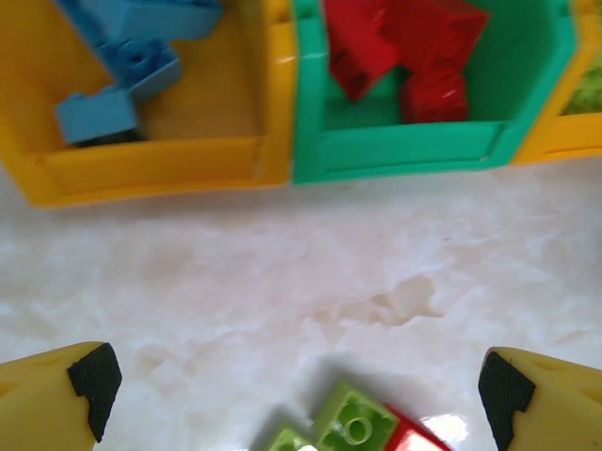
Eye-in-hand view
### Checking: how far is the green bin at (404, 150) from my camera right now in centimeters? Round it.
18 cm

### Report the depth value at the green brick at (353, 427). I need it in centimeters. Round it.
19 cm

### What distance separates the point at (433, 327) from the green bin at (404, 150) in centimeters? Round it.
11 cm

### Quick check: how far is the point at (285, 93) from the green brick at (353, 427) in centimeters? Round it.
17 cm

### Estimate the distance from the camera to the point at (231, 256). I need it in centimeters. Round it.
21 cm

### Please report how much more distance separates the camera from the point at (310, 332) than from the point at (285, 93). I need it in centimeters. Round it.
6 cm

### Tell me if the point at (74, 45) is farther away than the point at (75, 420). (Y/N)
Y

